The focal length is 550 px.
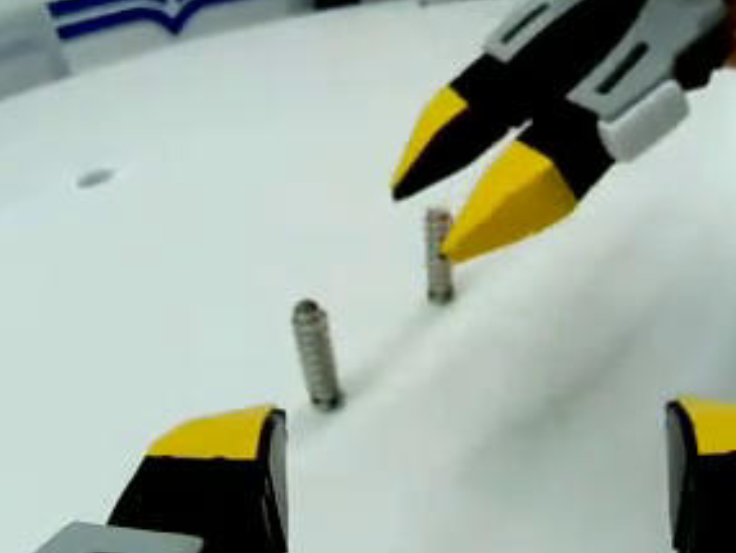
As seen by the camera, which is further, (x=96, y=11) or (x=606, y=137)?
(x=96, y=11)

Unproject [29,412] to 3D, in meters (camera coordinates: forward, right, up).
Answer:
(0.253, -0.186, -0.084)

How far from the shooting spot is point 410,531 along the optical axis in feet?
0.65

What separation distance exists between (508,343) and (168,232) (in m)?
0.26

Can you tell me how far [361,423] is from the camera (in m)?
0.25

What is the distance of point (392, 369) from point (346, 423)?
1.58 inches

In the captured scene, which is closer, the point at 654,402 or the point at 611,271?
the point at 654,402

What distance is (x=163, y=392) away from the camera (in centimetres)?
26.8

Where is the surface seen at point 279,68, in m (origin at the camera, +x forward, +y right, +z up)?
(0.793, -0.145, 0.313)

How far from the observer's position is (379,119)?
56.7cm

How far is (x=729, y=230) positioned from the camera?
33.1 centimetres

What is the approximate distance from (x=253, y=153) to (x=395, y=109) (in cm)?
17.5

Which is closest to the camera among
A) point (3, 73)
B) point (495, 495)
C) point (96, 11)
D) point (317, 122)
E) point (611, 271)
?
point (495, 495)

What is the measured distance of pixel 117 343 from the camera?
0.30 meters

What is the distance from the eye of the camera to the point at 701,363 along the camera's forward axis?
0.24m

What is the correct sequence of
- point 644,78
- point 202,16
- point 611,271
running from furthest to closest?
point 202,16
point 611,271
point 644,78

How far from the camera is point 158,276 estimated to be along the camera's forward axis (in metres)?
0.35

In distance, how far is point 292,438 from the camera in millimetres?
243

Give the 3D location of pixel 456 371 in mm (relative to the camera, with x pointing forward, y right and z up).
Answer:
(267, 42, -48)

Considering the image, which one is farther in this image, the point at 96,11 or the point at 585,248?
the point at 96,11

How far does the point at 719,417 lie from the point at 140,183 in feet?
1.60

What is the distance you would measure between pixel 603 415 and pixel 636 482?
0.04 meters

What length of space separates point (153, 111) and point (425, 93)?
1.169 feet
